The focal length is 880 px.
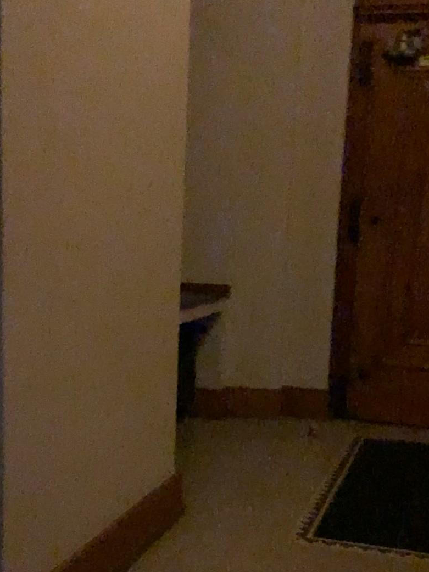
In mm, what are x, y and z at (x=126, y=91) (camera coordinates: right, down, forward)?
(-330, -721, 3350)

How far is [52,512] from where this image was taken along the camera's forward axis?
9.41 ft

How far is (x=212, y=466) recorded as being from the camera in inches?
190

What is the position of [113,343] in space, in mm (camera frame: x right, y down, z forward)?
(-385, 220, 3342)

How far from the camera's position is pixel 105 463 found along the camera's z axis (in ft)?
10.8

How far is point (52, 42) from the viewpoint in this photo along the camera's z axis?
2.71m

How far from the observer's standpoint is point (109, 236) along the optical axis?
128 inches

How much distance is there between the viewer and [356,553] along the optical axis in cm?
367

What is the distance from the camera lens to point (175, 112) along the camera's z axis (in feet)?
13.0

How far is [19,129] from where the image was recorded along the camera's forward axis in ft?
8.56

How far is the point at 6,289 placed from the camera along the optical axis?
259 centimetres
